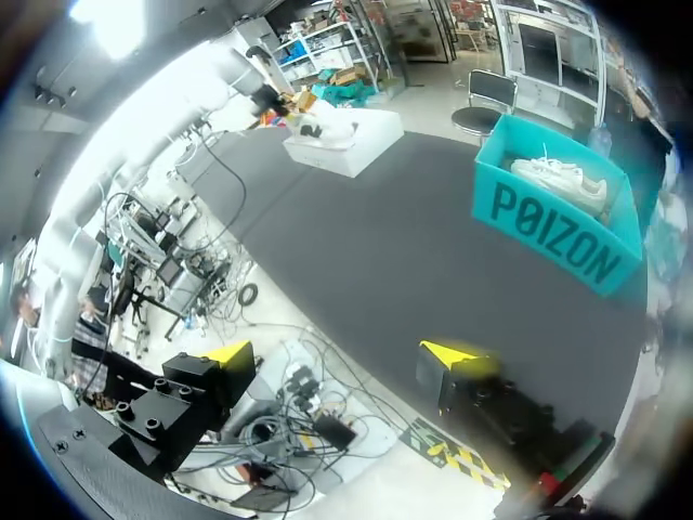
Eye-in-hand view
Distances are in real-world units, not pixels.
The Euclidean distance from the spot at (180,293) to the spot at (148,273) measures 202 cm.
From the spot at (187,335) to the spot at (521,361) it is 234 cm.
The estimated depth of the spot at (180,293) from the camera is 170 cm.
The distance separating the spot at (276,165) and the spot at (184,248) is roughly 185 cm.
